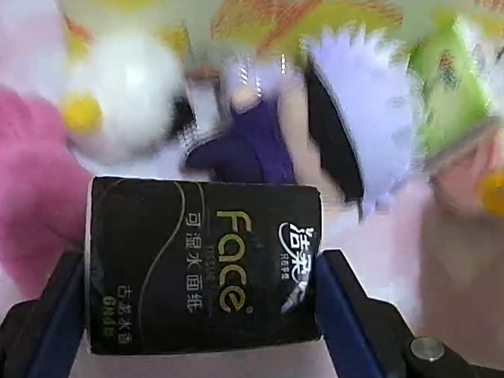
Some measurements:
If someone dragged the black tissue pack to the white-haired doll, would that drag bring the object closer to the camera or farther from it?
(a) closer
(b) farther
b

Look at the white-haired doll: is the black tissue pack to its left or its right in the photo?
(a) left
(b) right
a

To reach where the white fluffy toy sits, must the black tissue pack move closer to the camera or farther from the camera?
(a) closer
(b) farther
b

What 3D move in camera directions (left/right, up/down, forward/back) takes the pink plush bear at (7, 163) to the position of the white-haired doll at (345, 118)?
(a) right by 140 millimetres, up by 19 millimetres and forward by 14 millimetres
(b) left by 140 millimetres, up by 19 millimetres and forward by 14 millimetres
a

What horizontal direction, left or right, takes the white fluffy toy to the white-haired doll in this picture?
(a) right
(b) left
a

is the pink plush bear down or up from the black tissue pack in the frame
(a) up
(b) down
a

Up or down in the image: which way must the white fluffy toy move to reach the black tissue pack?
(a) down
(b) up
a

